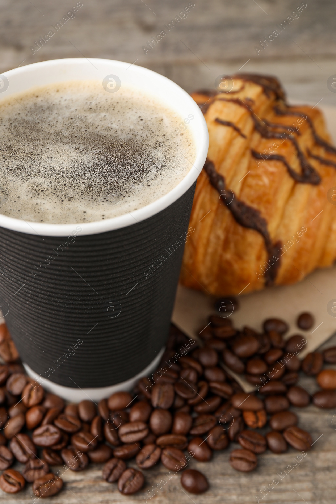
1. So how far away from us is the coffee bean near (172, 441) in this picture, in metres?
Roughly 0.287 metres from the viewpoint.
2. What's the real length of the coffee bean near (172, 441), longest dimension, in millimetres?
close to 11 millimetres
